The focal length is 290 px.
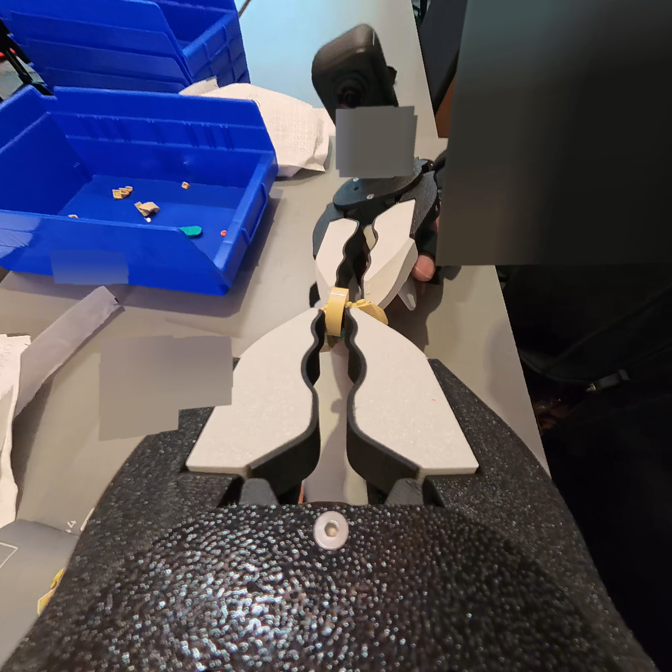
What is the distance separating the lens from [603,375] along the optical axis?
22.4cm

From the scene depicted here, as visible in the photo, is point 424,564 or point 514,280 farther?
point 514,280

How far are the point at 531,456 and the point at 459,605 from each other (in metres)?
0.038

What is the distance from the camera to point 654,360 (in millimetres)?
191

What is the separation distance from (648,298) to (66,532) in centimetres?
43.8

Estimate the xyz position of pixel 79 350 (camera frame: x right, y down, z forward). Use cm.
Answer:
(-25.6, 1.3, 28.6)

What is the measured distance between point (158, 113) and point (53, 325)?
0.273 meters

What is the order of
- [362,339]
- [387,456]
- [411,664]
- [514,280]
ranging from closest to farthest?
[411,664] < [387,456] < [362,339] < [514,280]

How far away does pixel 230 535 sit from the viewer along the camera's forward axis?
0.048 m

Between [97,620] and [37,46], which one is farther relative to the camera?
[37,46]

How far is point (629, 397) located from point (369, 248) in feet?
0.702

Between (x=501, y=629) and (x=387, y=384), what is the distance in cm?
5.3

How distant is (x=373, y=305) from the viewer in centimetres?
15.4

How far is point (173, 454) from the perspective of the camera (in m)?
0.065

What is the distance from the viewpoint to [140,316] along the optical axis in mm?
305

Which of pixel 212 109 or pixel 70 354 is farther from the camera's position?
pixel 212 109

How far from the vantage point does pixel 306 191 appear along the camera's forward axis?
1.325ft

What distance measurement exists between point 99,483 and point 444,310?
1.132 ft

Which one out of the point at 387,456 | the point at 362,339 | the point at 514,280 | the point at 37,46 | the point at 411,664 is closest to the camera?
the point at 411,664

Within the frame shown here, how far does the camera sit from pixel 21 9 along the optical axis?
40.5 cm

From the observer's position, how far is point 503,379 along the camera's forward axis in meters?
0.270

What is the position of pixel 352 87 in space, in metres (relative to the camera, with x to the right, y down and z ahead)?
(0.010, -0.160, 0.182)

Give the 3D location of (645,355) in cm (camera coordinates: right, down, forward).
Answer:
(21.2, 1.3, 19.6)
